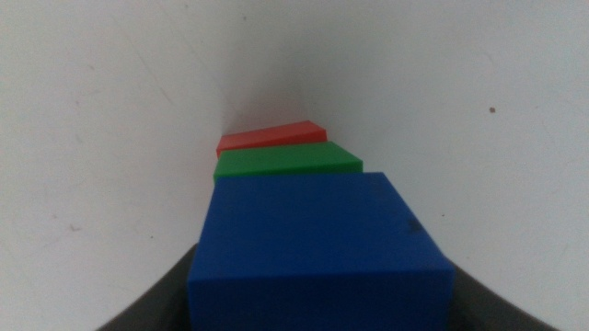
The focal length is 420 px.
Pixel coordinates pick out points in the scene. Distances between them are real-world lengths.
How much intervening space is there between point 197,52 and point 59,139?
8.4 cm

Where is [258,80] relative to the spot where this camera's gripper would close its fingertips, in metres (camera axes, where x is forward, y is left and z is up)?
(0.097, 0.025, 0.074)

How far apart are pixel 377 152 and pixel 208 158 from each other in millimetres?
93

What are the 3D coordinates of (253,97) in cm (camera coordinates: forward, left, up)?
(21.8, 2.4, 3.7)

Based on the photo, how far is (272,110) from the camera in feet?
0.722

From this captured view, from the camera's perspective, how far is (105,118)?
214 millimetres

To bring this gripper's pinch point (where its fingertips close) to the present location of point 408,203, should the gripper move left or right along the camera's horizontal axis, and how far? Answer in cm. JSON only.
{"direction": "right", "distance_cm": 5.9}

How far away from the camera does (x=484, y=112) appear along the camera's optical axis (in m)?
0.231

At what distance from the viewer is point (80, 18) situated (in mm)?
202

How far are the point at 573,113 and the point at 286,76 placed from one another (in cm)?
16.4

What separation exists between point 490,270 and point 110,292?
0.735ft

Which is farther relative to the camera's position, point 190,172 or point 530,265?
point 530,265

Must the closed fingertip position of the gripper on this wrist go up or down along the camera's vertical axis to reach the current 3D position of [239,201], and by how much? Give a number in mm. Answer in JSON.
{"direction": "up", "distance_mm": 18}

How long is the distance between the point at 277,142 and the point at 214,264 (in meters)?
0.110

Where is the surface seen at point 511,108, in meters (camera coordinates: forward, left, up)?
(0.232, -0.118, 0.033)

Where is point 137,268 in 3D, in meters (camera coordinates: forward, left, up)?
(0.235, 0.091, -0.056)

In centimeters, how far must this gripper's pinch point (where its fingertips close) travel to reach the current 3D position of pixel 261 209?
2.2

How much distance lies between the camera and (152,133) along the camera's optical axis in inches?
8.57

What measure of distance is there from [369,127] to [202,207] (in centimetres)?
10.2

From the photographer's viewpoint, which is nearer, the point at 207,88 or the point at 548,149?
the point at 207,88

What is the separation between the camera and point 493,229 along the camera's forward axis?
24.8 cm

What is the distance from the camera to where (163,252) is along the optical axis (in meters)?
0.234

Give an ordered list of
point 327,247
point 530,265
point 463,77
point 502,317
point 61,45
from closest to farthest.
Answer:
point 502,317
point 327,247
point 61,45
point 463,77
point 530,265

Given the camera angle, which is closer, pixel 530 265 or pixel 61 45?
pixel 61 45

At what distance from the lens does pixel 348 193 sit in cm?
13.2

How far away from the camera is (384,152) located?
0.231 meters

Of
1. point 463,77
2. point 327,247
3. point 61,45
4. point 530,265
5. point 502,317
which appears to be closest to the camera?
point 502,317
